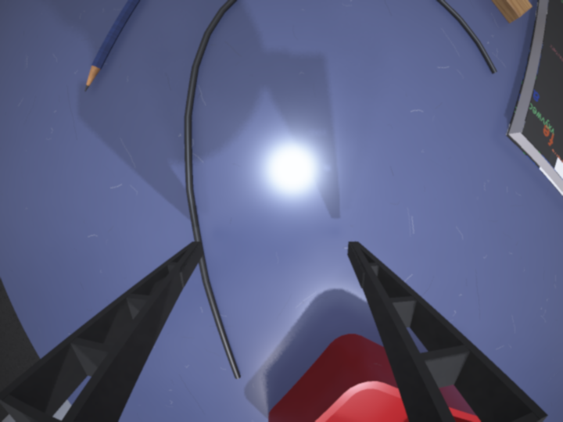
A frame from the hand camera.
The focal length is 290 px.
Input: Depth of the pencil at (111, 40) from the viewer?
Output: 15.0 cm
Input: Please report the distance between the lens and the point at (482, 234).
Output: 17.1 cm
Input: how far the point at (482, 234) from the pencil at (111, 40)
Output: 28.8 cm
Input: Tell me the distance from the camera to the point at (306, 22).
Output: 15.6 cm
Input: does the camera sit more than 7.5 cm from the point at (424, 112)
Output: yes
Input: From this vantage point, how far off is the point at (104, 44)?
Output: 14.9 cm
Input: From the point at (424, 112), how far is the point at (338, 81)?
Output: 5.8 cm
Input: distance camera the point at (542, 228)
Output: 17.1 cm
